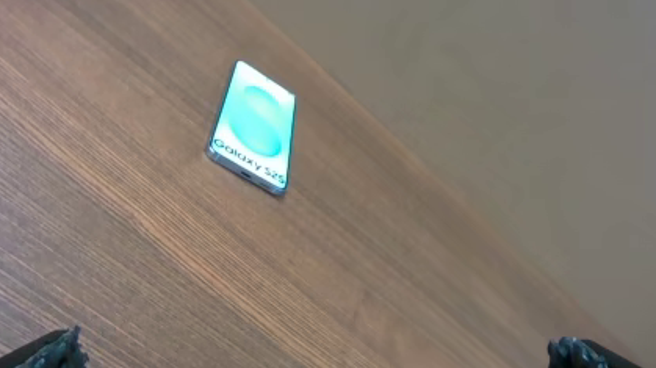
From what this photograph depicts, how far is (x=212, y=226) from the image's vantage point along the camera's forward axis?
332mm

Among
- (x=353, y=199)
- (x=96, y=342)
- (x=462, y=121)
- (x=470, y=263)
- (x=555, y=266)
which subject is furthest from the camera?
(x=555, y=266)

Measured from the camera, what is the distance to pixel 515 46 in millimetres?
552

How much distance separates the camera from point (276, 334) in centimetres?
31.1

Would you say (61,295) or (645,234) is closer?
(61,295)

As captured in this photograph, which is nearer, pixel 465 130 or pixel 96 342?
pixel 96 342

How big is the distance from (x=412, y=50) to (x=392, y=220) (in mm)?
208

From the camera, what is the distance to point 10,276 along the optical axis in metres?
0.228

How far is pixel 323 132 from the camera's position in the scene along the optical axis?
20.22 inches

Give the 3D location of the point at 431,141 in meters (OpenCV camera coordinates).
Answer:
(0.128, -0.052, 0.628)

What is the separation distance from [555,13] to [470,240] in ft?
0.859

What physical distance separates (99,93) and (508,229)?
520 millimetres

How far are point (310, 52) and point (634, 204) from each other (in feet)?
1.414

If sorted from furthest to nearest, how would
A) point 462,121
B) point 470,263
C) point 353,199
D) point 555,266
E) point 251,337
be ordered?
point 555,266, point 462,121, point 470,263, point 353,199, point 251,337

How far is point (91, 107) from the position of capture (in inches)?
12.78

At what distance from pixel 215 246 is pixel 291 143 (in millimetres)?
164

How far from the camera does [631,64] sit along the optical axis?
1.751ft

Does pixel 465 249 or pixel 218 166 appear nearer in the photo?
pixel 218 166

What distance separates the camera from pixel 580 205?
2.047 ft

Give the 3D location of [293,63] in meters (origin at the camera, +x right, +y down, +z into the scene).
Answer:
(-0.038, -0.134, 0.564)

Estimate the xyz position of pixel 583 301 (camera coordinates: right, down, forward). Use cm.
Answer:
(34.9, 16.1, 69.0)

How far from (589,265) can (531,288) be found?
0.104 metres

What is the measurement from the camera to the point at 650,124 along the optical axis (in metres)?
0.559
